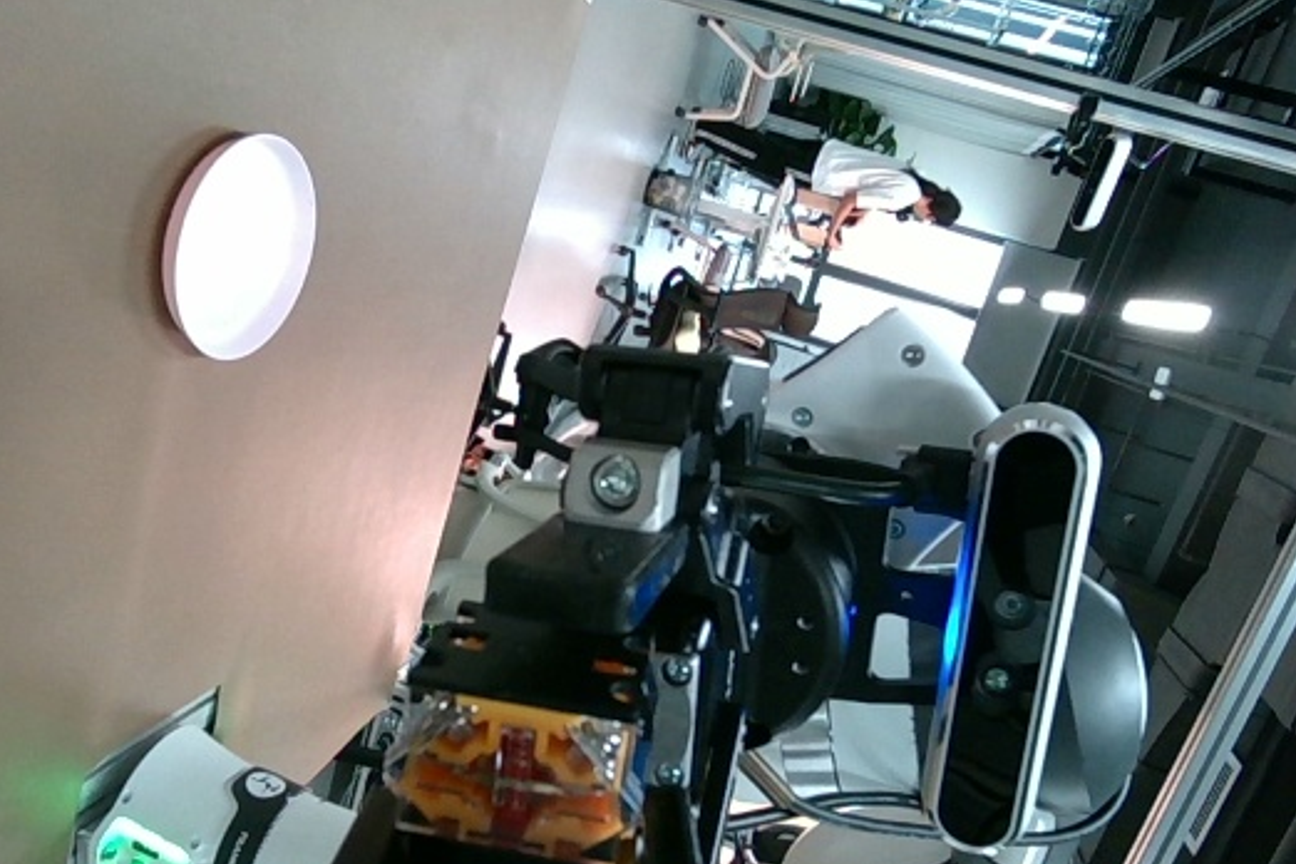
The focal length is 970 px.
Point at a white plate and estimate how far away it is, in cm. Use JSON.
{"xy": [242, 227], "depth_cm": 78.6}
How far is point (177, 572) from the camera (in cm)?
87.9
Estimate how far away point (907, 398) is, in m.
0.258
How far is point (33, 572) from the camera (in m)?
0.695
